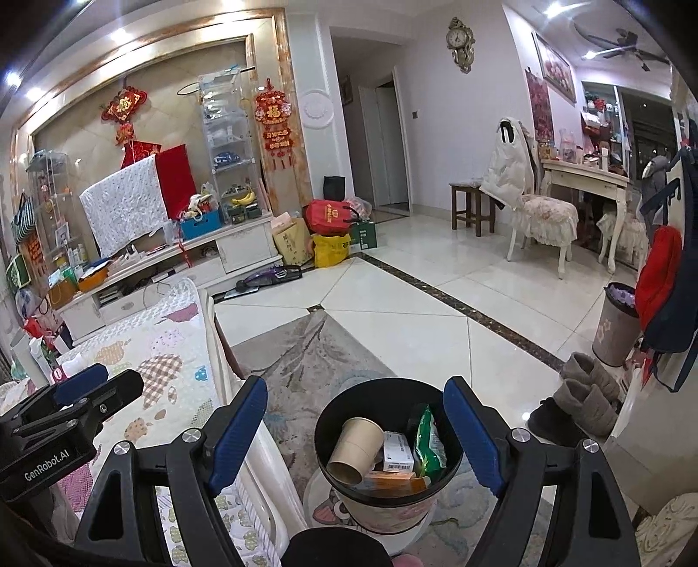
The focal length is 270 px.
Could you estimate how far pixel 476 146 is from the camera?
6.788ft

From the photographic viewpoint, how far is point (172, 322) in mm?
499

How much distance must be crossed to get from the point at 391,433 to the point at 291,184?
209.7 centimetres

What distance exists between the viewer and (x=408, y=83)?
2322mm

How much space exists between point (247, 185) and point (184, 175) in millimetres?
555

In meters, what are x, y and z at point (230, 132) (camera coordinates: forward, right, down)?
(1.494, -0.875, -1.286)

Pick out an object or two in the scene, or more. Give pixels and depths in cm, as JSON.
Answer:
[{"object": "green packet", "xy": [430, 443], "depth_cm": 34.2}, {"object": "white box", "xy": [398, 452], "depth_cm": 35.8}, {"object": "TV cabinet", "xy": [175, 262], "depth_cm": 163.8}, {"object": "orange wrapper", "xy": [395, 483], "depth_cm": 31.3}, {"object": "patterned rug", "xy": [306, 349], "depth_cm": 116.2}, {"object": "brown paper cup", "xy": [356, 449], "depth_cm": 34.0}]

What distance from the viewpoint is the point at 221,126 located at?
1.438 metres

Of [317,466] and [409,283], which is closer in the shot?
[317,466]

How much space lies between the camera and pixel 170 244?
1552 millimetres

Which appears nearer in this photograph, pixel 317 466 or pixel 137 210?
pixel 317 466

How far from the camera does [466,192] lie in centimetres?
236.9

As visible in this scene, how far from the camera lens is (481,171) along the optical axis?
214.7 cm

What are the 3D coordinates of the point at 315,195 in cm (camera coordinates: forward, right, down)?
(219.1, -31.3, -100.2)

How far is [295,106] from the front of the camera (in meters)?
1.705

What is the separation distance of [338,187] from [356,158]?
1.928m

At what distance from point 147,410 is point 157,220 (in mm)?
1976

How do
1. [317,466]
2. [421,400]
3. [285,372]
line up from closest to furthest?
1. [421,400]
2. [317,466]
3. [285,372]
